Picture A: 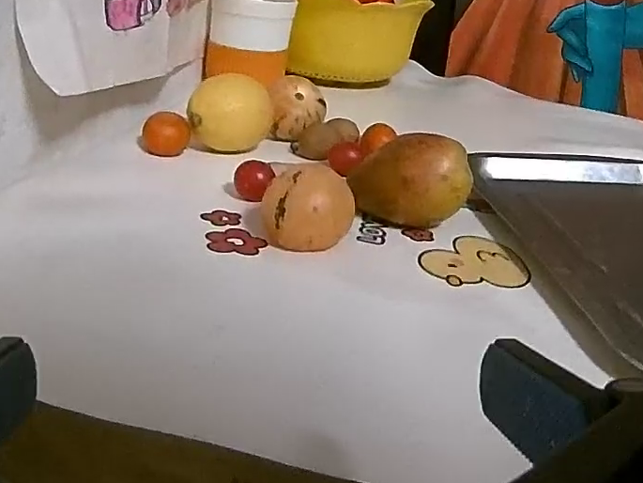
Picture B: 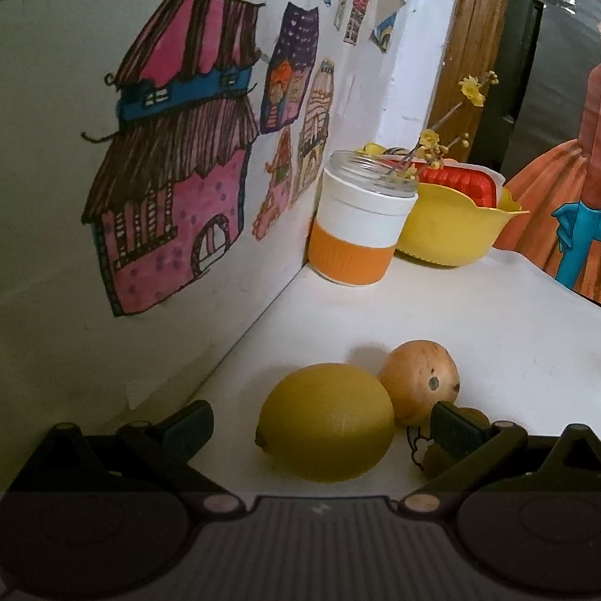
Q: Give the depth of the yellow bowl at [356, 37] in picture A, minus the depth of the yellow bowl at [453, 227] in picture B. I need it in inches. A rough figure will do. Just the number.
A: 15
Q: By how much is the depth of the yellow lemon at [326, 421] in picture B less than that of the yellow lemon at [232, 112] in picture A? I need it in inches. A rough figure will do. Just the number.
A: 14
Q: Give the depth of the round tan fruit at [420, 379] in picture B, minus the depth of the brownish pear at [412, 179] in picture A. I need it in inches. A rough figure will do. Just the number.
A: -8
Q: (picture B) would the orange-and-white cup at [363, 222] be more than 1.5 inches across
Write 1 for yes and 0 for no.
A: 1
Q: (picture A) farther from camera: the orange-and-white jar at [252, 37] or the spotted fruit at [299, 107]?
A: orange-and-white jar
